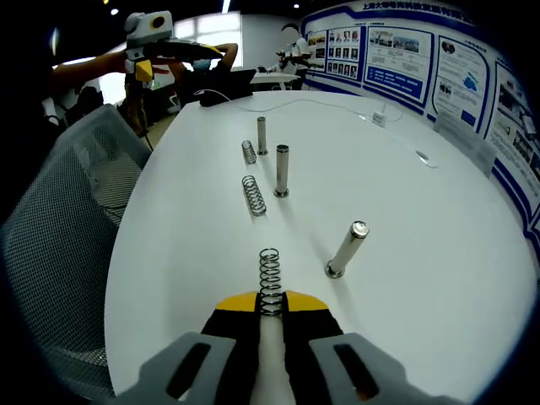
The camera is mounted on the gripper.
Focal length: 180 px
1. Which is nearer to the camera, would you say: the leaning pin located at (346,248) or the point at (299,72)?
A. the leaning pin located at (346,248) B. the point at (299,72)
A. the leaning pin located at (346,248)
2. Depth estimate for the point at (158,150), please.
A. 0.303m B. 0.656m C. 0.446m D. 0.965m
A. 0.303m
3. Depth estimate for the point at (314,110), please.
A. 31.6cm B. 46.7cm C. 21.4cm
B. 46.7cm
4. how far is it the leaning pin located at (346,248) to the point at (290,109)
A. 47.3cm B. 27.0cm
A. 47.3cm
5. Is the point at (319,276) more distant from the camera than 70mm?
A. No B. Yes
B. Yes
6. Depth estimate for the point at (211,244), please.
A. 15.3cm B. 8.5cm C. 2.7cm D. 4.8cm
A. 15.3cm
